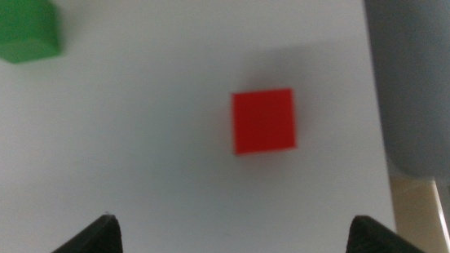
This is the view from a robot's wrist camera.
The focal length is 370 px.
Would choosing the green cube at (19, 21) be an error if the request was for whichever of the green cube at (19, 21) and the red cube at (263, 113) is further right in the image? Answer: yes
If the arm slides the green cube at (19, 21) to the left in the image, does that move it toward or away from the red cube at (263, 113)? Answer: away from
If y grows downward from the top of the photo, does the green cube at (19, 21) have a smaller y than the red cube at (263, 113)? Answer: yes
